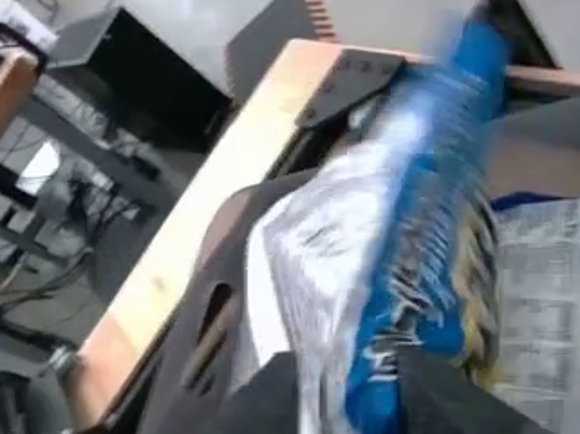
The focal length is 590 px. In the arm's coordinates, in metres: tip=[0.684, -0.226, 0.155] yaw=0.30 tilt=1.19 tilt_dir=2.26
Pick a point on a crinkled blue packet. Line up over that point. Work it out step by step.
Crinkled blue packet: pixel (407, 295)
Going straight down, the gripper lands at: (344, 377)
Gap right in the image ~ 0.015 m
Gap up in the image ~ 0.012 m
Image right, in the arm's axes = (cos(yaw), sin(yaw)) = (cos(0.30), sin(0.30)) = (0.955, 0.296)
Image up, in the arm's axes = (-sin(yaw), cos(yaw)) = (-0.296, 0.955)
Move = gap right * image right + gap up * image up = 0.015 * (0.955, 0.296) + 0.012 * (-0.296, 0.955) = (0.011, 0.016) m
Goal = tip + move = (0.684, -0.226) + (0.011, 0.016) = (0.695, -0.210) m
Distance to move = sqrt(0.011**2 + 0.016**2) = 0.019 m
Lined up already (within 0.02 m)? 0.019 < 0.02, so yes
